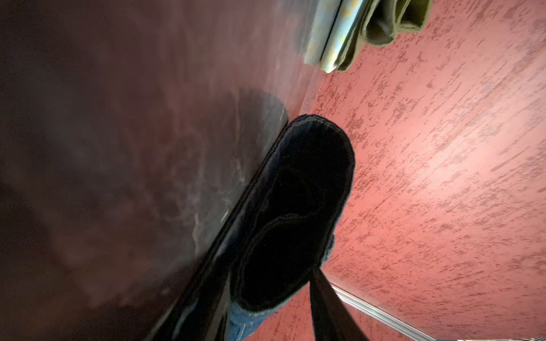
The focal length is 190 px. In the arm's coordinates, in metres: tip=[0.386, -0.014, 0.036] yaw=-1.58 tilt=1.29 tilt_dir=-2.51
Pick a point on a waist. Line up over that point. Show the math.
Waist: at (310, 126)
Where the gripper would land: (231, 259)
Error right in the image ≈ 0.093 m
Error up in the image ≈ -0.029 m, ignoring height (the point only appears above the landing spot because of the viewpoint)
Image right, in the arm's axes = (cos(yaw), sin(yaw)) = (cos(-1.58), sin(-1.58)) = (-0.009, -1.000)
Image up, in the arm's axes = (-sin(yaw), cos(yaw)) = (1.000, -0.009)
Move = error right × image right + error up × image up = 0.093 × (-0.009, -1.000) + (-0.029) × (1.000, -0.009) = (-0.030, -0.093) m
Goal = tip + move = (0.386, -0.014) + (-0.030, -0.093) = (0.356, -0.107) m
Length of the move = √((-0.030)² + (-0.093)²) = 0.098 m
Already lined up (within 0.02 m)? 0.098 ≥ 0.02, so no
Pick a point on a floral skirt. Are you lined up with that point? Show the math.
Floral skirt: at (333, 44)
Where the gripper would land: (231, 259)
Error right in the image ≈ 0.176 m
Error up in the image ≈ -0.040 m, ignoring height (the point only appears above the landing spot because of the viewpoint)
Image right, in the arm's axes = (cos(yaw), sin(yaw)) = (cos(-1.58), sin(-1.58)) = (-0.009, -1.000)
Image up, in the arm's axes = (-sin(yaw), cos(yaw)) = (1.000, -0.009)
Move = error right × image right + error up × image up = 0.176 × (-0.009, -1.000) + (-0.040) × (1.000, -0.009) = (-0.042, -0.176) m
Goal = tip + move = (0.386, -0.014) + (-0.042, -0.176) = (0.344, -0.190) m
Length of the move = √((-0.042)² + (-0.176)²) = 0.181 m
Lined up (within 0.02 m)? 0.181 ≥ 0.02, so no
